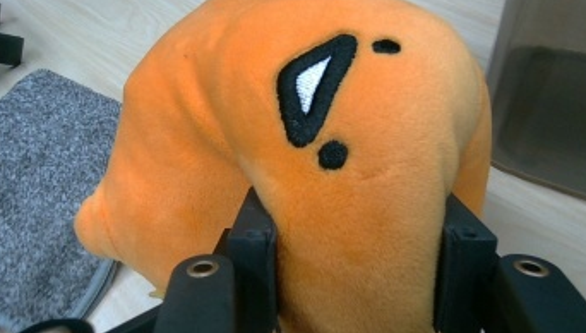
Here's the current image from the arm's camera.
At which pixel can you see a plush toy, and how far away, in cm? 328,174, 7 centimetres
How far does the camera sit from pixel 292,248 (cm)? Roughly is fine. 7 centimetres
